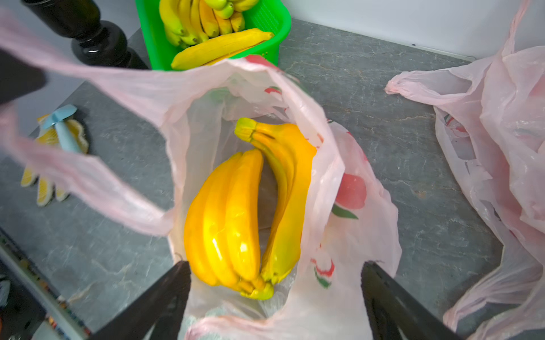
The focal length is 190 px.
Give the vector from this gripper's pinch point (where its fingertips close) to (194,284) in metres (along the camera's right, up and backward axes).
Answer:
(-0.069, -0.044, -0.068)

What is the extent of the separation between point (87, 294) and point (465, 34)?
797mm

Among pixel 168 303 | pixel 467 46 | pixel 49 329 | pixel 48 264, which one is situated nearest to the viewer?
pixel 168 303

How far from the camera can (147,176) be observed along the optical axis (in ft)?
1.212

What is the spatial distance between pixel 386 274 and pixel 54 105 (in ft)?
2.397

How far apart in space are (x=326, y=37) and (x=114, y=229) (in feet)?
1.896

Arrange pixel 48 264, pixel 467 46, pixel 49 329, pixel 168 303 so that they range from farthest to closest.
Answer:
pixel 467 46, pixel 48 264, pixel 49 329, pixel 168 303

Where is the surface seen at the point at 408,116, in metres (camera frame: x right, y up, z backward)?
(0.248, 0.084, -0.353)

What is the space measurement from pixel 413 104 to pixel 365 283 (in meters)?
0.387

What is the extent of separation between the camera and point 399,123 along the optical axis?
349 millimetres

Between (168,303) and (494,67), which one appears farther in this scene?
(494,67)

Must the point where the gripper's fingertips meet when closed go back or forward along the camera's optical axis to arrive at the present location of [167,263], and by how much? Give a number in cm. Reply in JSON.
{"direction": "forward", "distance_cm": 21.0}

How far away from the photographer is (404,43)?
42.3 centimetres

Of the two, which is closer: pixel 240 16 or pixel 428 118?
pixel 428 118

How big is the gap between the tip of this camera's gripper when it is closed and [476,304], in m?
0.317

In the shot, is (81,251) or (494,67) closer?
(494,67)

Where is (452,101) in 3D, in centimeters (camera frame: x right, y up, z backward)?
(28.0, 9.5, -30.0)

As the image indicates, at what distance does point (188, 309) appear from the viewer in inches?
6.33

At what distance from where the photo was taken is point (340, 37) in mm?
450

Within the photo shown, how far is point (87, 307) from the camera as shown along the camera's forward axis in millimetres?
294

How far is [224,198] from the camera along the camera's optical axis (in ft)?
0.519

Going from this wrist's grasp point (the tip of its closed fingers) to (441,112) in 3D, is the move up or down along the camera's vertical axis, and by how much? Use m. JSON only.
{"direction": "up", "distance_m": 0.134}

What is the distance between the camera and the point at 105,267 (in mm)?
314

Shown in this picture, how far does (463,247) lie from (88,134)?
72.1 centimetres

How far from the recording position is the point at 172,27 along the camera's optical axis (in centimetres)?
39.8

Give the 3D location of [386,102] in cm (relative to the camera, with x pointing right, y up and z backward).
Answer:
(21.7, 11.4, -36.9)
